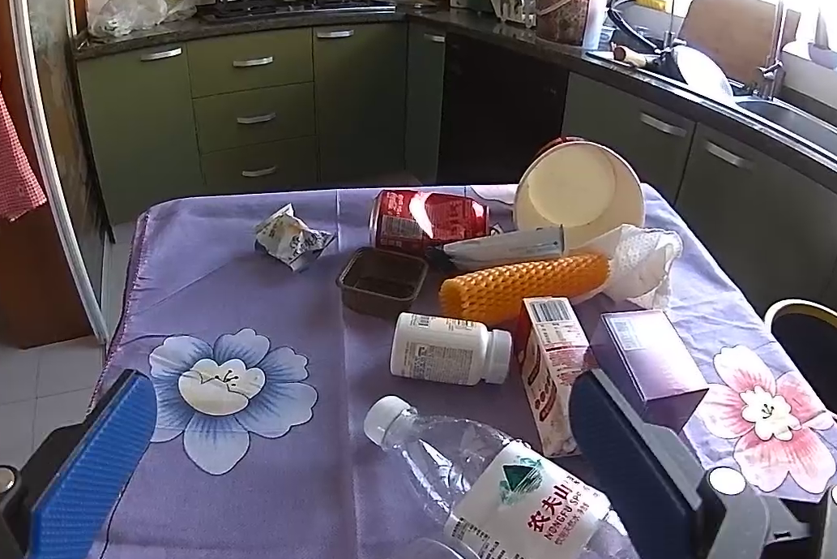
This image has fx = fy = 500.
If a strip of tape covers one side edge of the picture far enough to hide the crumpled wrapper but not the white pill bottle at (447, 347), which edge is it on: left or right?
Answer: left
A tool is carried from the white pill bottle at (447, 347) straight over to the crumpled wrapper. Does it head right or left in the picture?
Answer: left
